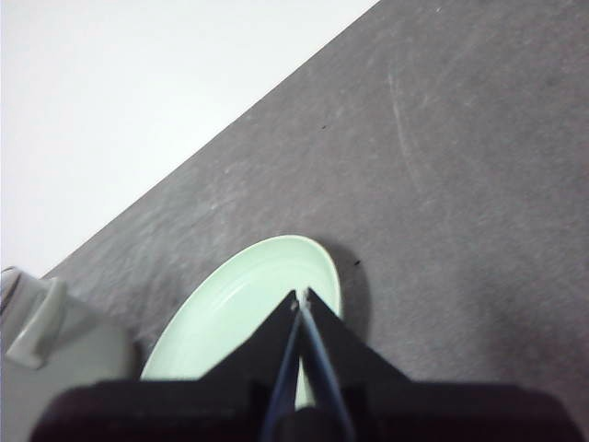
Euclidean distance, fingertips → the steamer seen at (50, 354)? Report lengths in cm. A rough figure will do. Just the number.
27
Euclidean distance, fingertips → the plate seen at (239, 319)? Report lengths in cm. A rough figure will do. Just the number.
23
